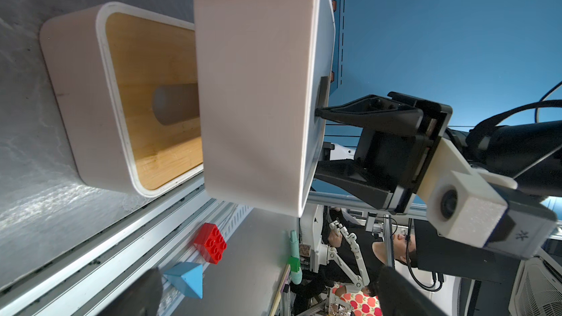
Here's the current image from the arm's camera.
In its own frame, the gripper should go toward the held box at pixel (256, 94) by 7 millimetres to the left and 62 millimetres up.
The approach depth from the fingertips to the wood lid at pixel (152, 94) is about 103 millimetres.
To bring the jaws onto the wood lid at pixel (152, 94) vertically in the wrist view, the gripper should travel 49 millimetres up.
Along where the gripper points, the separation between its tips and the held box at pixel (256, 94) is 49 millimetres.
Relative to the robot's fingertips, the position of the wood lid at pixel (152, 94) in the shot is higher.
